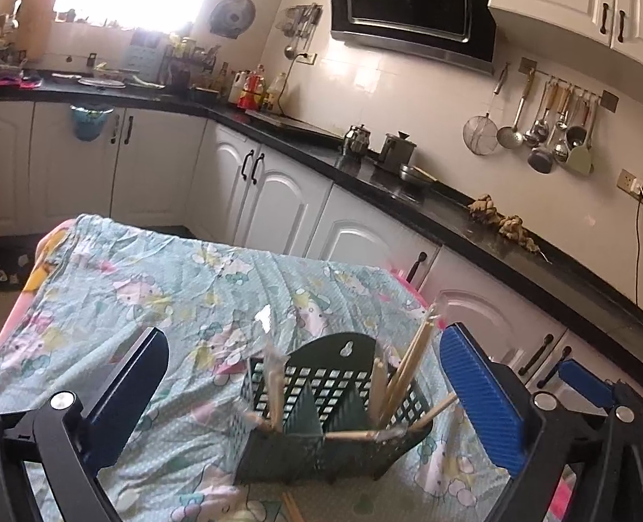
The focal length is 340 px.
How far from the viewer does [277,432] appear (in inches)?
9.48

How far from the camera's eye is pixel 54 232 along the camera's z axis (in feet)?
1.595

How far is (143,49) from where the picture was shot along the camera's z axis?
1.410m

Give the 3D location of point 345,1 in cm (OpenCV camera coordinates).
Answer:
(14.7, -129.6, 131.4)

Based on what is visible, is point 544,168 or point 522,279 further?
point 544,168

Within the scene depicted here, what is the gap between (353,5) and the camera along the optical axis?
4.256 feet

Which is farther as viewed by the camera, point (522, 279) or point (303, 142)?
point (303, 142)

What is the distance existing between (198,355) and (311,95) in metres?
1.702

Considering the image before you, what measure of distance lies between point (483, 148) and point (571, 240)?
505 mm

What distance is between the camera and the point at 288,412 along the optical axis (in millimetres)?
302

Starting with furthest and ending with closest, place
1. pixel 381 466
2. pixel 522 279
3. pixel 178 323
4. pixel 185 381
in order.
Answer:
pixel 522 279 > pixel 178 323 > pixel 185 381 > pixel 381 466

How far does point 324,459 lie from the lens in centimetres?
28.1

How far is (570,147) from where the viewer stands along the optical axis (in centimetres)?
91.6

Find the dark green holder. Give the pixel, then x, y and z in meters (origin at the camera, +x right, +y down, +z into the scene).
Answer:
[333, 417], at (0.014, 0.168, 0.332)

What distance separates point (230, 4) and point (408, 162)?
150.2cm

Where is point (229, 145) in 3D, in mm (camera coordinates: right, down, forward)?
(-395, -495, 1351)

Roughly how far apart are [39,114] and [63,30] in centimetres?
71.6

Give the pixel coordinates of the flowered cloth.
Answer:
(169, 297)

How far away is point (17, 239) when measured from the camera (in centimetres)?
101.4
